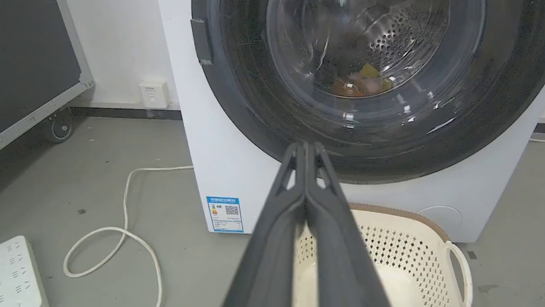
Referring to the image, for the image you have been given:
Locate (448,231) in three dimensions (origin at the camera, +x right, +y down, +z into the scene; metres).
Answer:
(0.380, 0.172, 0.597)

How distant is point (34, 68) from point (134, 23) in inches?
12.53

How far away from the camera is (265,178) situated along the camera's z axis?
57.6 cm

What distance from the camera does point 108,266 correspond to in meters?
0.690

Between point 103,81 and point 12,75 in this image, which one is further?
point 103,81

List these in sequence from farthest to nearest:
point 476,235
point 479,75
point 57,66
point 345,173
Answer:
point 57,66 → point 476,235 → point 345,173 → point 479,75

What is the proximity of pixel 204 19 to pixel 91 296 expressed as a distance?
591 millimetres

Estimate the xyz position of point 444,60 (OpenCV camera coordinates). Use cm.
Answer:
(26.6, -14.3, 41.1)

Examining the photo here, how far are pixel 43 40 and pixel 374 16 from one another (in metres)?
1.017

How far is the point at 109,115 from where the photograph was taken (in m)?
1.262

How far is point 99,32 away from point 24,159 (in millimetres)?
494

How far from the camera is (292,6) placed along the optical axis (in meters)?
0.409

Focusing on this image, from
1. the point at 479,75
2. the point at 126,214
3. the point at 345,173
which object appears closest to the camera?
the point at 479,75

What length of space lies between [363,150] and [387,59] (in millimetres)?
152

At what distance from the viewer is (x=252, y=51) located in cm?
42.4

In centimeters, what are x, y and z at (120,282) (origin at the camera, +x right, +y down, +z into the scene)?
(-31.2, 26.6, 65.6)

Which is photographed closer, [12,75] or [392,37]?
[392,37]

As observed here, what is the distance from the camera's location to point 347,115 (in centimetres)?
48.8

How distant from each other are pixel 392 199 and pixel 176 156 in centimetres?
70.8

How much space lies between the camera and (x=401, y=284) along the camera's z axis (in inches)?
22.91

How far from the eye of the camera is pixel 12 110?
872 millimetres

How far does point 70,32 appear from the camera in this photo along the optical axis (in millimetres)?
1032
